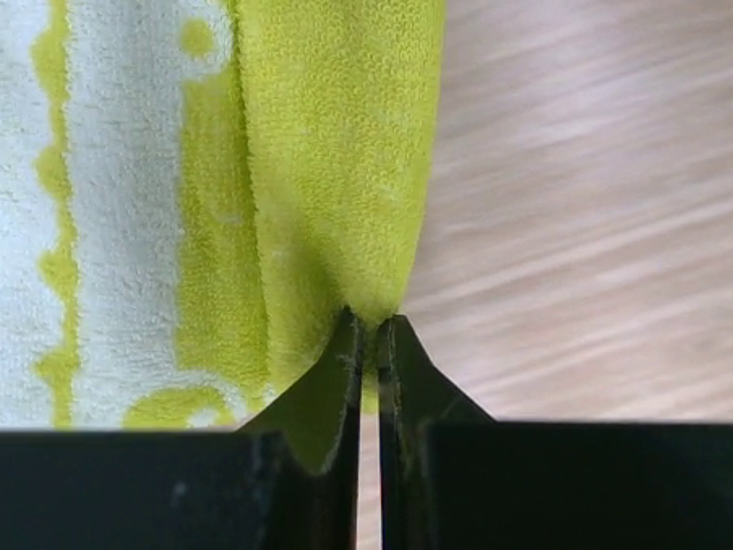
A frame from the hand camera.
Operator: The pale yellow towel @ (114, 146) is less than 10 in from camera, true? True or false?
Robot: true
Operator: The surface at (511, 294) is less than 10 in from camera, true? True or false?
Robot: true
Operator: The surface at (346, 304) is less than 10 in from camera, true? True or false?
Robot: true
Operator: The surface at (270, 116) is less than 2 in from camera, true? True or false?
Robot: false
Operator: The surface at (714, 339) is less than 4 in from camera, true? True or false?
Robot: false
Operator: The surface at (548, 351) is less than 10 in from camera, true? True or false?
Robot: true
